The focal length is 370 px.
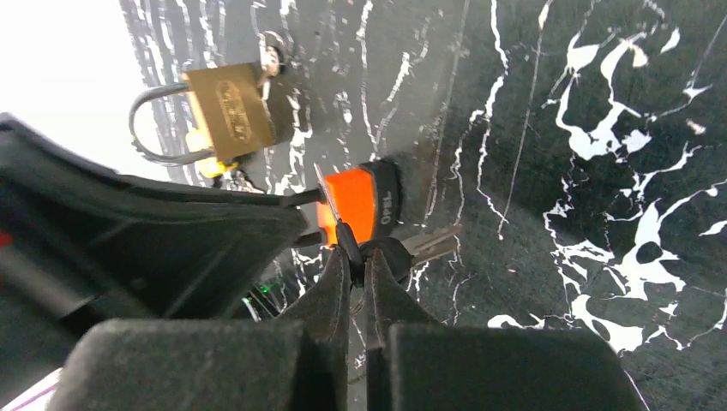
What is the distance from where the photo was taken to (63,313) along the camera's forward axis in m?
0.128

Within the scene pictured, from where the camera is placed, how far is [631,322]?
6.98 inches

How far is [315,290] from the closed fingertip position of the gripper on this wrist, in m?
0.050

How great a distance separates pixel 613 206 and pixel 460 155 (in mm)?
85

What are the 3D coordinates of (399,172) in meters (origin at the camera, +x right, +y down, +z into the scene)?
(0.025, -0.027, 0.269)

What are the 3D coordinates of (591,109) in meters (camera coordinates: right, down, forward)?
(0.101, -0.045, 0.164)

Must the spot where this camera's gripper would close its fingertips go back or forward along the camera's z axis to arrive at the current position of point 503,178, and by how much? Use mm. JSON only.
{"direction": "forward", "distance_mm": 58}

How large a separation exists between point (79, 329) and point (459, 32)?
0.221 meters

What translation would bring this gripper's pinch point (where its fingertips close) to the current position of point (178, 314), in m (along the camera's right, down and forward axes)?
(-0.075, 0.029, 0.016)

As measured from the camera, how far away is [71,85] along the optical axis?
52.2 centimetres

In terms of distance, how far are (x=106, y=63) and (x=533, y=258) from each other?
24.41 inches

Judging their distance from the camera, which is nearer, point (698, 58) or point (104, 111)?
point (698, 58)

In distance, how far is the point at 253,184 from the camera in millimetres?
464

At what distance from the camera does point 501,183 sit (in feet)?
0.685

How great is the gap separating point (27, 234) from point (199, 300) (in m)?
0.071

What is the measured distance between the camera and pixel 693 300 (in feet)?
0.512

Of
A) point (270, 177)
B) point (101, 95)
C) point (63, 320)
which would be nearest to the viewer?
point (63, 320)

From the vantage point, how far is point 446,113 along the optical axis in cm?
22.4

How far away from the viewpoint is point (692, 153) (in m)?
0.143

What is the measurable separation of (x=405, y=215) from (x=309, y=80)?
139mm

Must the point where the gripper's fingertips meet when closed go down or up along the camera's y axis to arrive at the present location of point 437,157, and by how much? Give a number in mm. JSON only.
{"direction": "up", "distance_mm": 51}

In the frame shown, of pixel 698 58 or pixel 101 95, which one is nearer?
pixel 698 58

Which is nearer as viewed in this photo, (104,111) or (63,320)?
(63,320)

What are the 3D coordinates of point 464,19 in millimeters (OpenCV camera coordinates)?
(54, -102, 198)

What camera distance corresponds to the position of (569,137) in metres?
0.175

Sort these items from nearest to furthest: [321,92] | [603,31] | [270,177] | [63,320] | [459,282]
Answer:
[63,320] → [603,31] → [459,282] → [321,92] → [270,177]

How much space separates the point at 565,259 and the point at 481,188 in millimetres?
59
